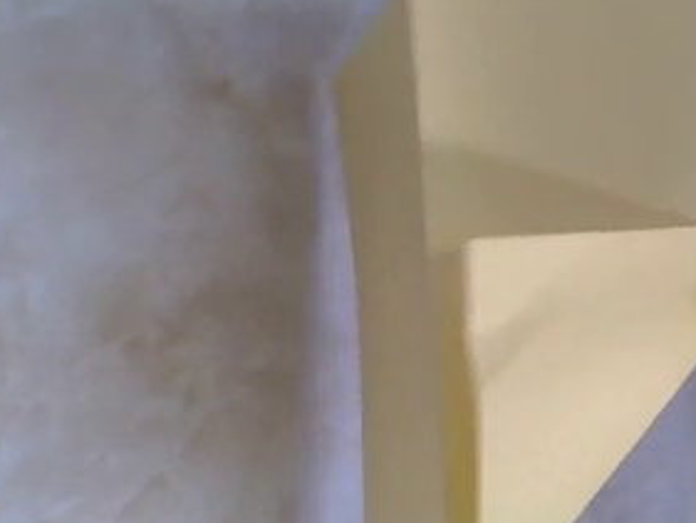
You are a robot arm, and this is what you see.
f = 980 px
Comparing the point at (293, 467) with the point at (627, 283), the object at greater depth is the point at (293, 467).
Of the folded sheet near (568, 249) and the point at (16, 511), the lower depth value goes to the folded sheet near (568, 249).
Looking at the point at (120, 18) and the point at (625, 214), the one further back is the point at (120, 18).
